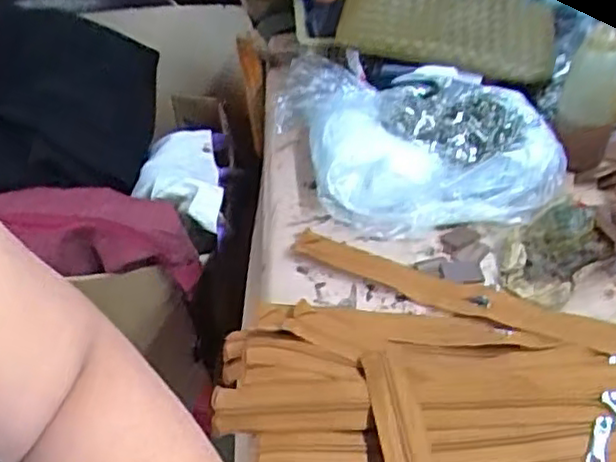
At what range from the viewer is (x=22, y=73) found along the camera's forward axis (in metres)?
0.856

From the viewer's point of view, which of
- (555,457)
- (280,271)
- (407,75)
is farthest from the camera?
(407,75)

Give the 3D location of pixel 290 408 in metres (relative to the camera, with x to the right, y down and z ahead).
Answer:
(-0.011, 0.111, 0.429)

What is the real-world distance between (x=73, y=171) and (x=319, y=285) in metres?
0.374

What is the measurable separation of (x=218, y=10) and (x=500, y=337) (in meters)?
0.651

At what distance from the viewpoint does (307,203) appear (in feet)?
1.960

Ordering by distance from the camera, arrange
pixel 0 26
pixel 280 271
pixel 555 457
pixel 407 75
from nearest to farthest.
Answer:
pixel 555 457 < pixel 280 271 < pixel 407 75 < pixel 0 26

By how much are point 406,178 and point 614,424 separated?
24.0 centimetres

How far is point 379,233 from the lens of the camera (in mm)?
568

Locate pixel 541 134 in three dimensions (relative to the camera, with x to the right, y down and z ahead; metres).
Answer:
(0.200, -0.083, 0.601)

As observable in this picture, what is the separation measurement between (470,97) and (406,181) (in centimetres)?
10.7

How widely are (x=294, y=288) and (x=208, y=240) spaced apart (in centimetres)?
21.1

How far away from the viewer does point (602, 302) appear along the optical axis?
0.514m

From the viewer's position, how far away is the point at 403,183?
1.857 ft

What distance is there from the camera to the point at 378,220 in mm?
569

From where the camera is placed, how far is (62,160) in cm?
74.2

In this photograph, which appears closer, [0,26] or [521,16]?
[521,16]

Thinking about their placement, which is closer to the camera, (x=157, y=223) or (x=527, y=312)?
(x=527, y=312)

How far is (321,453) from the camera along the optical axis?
0.411 m

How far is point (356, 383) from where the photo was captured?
1.433ft

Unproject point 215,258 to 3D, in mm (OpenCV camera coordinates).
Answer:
(-97, 29, 713)

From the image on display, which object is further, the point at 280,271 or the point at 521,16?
the point at 521,16

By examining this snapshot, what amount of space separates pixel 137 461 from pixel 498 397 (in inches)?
9.98
